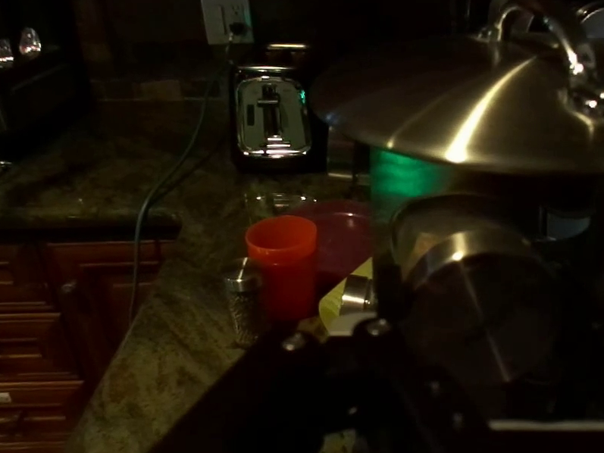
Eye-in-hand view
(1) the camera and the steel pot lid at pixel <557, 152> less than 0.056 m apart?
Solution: no
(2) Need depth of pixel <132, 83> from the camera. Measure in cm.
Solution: approximately 148.5 cm
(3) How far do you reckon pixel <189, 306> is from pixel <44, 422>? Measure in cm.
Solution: approximately 71.5 cm
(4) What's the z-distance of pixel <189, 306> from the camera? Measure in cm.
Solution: approximately 68.0 cm
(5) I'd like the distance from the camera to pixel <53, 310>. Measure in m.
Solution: approximately 1.052 m
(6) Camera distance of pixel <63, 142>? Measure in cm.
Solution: approximately 123.0 cm
